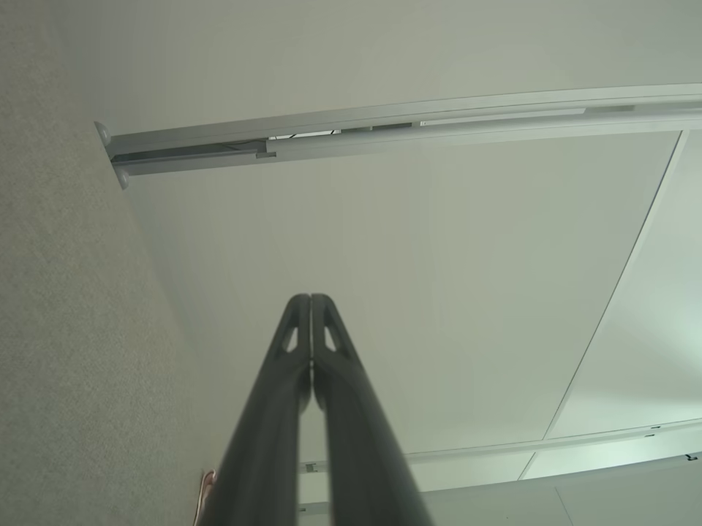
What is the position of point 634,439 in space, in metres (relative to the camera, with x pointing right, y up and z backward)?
(0.952, -0.594, -1.229)

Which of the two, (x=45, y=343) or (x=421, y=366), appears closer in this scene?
(x=45, y=343)

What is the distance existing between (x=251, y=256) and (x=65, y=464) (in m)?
0.535

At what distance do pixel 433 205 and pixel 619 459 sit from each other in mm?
1282

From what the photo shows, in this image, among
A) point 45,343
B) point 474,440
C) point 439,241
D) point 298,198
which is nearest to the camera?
point 45,343

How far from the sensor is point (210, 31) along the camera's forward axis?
1.617ft

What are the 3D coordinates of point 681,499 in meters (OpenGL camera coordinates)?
(1.087, -0.776, -1.174)

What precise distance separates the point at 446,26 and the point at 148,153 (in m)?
0.508

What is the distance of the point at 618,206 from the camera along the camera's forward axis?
0.765m

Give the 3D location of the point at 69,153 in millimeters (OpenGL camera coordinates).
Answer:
(-206, 81, -243)

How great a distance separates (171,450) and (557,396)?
1077mm

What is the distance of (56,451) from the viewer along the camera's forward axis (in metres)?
0.183

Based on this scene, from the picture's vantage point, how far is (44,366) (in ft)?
0.605

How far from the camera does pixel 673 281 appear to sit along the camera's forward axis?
0.888 m

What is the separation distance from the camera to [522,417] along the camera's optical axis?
1094mm

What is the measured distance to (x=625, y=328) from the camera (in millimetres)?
950

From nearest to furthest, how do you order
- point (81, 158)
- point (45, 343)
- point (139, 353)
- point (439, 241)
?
point (45, 343) → point (81, 158) → point (139, 353) → point (439, 241)

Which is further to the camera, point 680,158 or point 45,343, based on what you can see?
point 680,158

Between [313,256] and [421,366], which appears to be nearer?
[313,256]

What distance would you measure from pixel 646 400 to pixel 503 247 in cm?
84.1

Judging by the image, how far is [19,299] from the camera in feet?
0.569

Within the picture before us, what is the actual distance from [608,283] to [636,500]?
85.8cm

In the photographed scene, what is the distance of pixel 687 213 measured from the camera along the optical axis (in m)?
0.793
